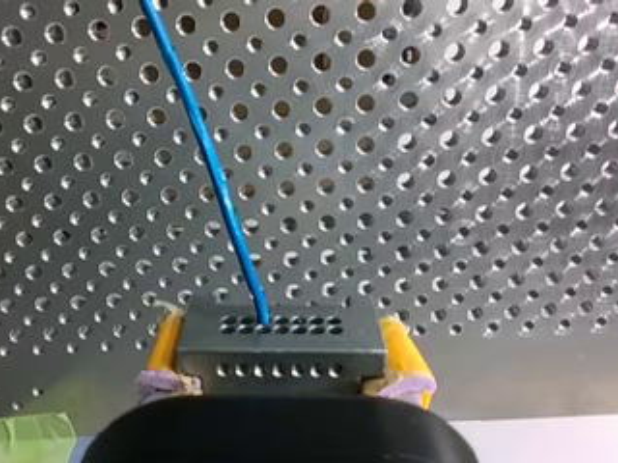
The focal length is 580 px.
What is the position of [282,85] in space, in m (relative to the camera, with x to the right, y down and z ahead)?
(-0.012, -0.068, 0.275)

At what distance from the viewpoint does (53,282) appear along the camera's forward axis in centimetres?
31.2

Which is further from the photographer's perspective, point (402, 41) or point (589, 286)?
point (589, 286)

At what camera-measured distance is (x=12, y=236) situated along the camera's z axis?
0.984 ft

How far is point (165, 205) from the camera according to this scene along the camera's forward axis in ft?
0.972

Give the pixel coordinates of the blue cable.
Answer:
[213,174]

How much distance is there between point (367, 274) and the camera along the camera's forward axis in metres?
0.317

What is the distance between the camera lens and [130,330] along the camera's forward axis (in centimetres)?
32.6

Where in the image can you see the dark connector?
(282,334)

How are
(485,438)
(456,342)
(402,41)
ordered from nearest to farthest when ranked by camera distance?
(402,41) < (456,342) < (485,438)

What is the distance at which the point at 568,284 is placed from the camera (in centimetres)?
32.5

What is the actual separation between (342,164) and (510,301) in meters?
0.123

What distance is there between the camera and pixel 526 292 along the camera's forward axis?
0.325 meters

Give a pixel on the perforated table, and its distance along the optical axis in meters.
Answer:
(489, 145), 0.291 meters

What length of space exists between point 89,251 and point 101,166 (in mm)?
51

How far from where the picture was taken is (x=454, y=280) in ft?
1.052

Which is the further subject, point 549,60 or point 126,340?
point 126,340

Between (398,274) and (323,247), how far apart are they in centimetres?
4.4

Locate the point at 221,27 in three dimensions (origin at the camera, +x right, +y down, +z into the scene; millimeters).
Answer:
(-40, -92, 263)

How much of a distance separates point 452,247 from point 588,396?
13.5cm
